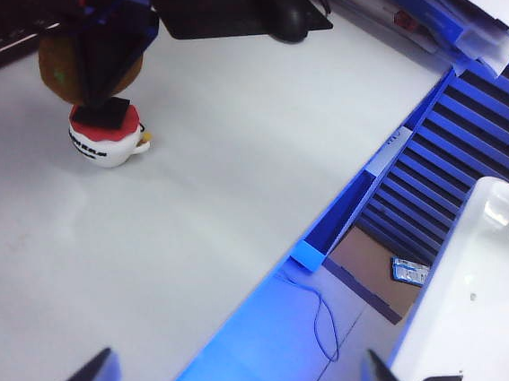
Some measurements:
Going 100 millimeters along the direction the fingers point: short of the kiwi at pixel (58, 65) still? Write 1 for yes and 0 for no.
1

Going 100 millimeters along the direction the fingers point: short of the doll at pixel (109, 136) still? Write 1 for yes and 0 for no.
1

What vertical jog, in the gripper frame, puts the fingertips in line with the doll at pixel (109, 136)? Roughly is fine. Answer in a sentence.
The up/down offset of the doll at pixel (109, 136) from the tool axis, in the end effector's frame, is 37 millimeters down.

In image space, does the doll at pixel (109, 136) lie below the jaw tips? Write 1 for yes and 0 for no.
0.

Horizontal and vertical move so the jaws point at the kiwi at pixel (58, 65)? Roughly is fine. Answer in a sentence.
That's 130 millimeters to the left and 24 millimeters up.

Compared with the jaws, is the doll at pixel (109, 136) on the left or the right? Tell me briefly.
My answer: left.

